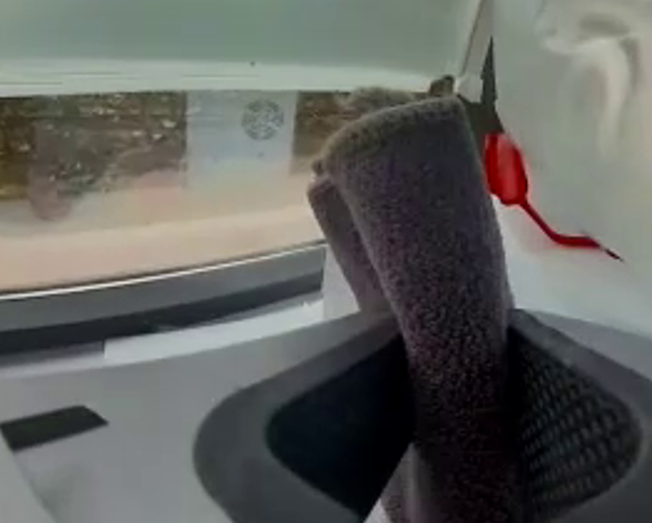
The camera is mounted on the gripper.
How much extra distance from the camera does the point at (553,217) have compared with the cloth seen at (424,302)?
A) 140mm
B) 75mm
B)
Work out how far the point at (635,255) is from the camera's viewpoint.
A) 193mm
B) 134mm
B)
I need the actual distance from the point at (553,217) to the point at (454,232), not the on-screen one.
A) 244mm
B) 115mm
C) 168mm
B)
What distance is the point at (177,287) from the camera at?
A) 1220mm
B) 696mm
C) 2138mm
B)
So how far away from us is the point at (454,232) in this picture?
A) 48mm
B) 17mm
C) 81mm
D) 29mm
C)
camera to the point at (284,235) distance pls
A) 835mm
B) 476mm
A)
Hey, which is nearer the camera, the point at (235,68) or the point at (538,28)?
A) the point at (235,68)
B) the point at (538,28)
B)
